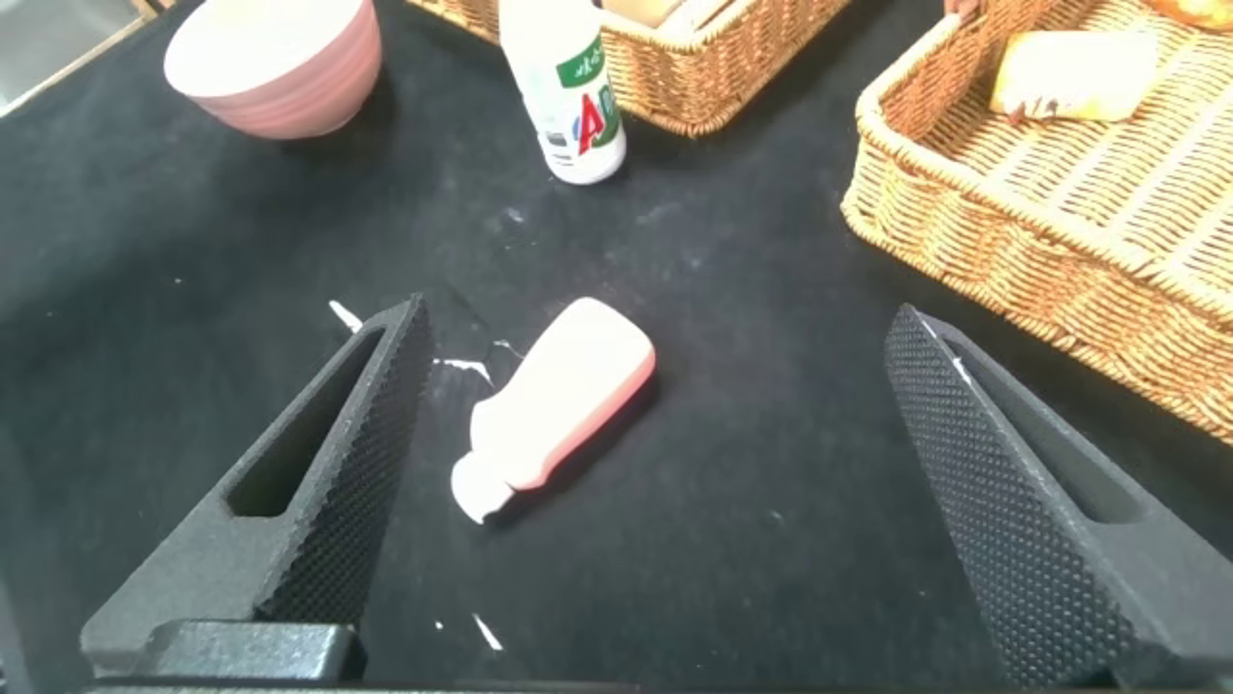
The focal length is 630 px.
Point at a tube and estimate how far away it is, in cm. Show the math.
Location: (559, 407)
Edges: (455, 496), (629, 322)
Size in pixels = sqrt((629 - 455)^2 + (496 - 322)^2) = 246 px
Real size ≈ 11.6 cm
Depth = focal length * real size / size in pixels = 630 * 11.6 / 246 = 29.7 cm
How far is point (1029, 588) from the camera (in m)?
0.077
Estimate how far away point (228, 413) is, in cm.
36.4
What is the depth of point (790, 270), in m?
0.329
